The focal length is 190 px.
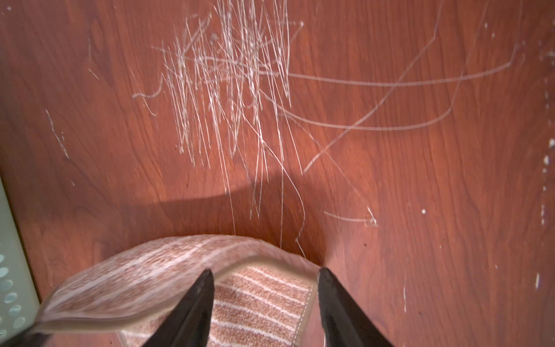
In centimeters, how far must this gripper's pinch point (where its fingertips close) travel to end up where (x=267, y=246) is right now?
8.1

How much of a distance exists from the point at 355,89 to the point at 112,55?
22.4cm

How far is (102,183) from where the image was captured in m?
0.207

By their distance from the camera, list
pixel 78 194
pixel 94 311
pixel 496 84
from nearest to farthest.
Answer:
pixel 496 84 → pixel 94 311 → pixel 78 194

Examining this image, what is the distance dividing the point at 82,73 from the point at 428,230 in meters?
0.343

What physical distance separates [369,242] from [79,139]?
0.299m

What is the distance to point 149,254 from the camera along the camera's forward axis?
0.186 meters

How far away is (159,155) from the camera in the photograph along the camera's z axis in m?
0.189

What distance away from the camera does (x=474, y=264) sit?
0.151 metres

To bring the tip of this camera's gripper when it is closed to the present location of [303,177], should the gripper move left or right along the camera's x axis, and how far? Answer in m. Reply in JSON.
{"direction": "right", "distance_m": 0.028}

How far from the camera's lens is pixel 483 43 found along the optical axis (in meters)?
0.133

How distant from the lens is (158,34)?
17.4 centimetres

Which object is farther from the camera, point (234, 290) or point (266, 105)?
point (234, 290)

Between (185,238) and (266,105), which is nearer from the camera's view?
(266,105)

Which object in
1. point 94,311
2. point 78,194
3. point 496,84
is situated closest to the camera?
point 496,84

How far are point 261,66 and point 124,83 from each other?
0.134m

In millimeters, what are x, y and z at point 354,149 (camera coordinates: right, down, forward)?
(69, -16, 157)

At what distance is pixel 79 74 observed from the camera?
0.637 feet

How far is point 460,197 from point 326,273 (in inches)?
5.34

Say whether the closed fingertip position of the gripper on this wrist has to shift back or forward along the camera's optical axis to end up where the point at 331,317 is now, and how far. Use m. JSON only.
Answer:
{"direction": "back", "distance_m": 0.020}

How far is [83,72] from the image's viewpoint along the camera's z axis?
193mm

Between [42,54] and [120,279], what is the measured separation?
22.7cm

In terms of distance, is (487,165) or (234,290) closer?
(487,165)

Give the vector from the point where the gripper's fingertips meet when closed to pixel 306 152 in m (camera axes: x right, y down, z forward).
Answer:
(0.030, -0.065, 0.069)

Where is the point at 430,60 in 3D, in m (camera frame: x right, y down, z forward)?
(0.116, -0.075, 0.140)

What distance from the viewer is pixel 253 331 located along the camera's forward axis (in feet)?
0.623

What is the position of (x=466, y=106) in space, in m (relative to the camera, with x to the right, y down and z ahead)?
(0.142, -0.043, 0.140)
